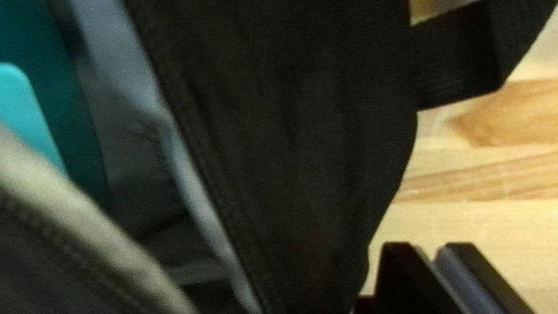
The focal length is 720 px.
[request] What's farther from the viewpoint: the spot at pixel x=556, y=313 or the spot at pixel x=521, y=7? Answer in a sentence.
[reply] Depth comparison of the spot at pixel x=556, y=313 and the spot at pixel x=521, y=7: the farther is the spot at pixel x=556, y=313.
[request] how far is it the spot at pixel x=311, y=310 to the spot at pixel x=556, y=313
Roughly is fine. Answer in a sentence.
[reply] The spot at pixel x=311, y=310 and the spot at pixel x=556, y=313 are 218 millimetres apart.
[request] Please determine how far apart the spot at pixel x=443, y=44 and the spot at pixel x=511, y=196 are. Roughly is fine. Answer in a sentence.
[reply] A string stretched from the spot at pixel x=443, y=44 to the spot at pixel x=511, y=196 would measure 80 millimetres.
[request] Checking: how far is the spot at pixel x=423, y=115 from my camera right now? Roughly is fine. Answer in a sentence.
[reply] The camera is separated from the spot at pixel x=423, y=115 by 258 millimetres.
